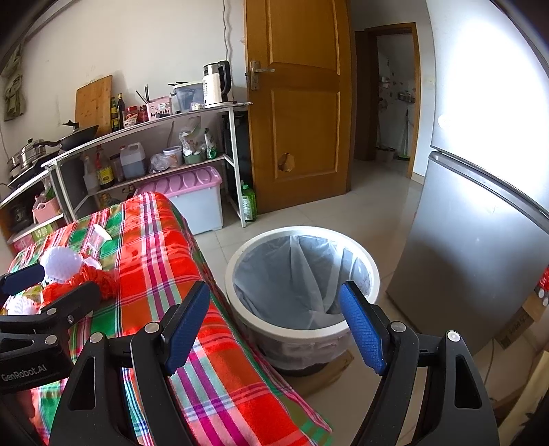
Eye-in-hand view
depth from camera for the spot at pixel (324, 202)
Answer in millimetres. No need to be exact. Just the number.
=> 1535
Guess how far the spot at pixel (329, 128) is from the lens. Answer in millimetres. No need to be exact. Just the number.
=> 1291
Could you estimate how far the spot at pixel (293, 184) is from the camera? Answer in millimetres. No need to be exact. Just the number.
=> 1400
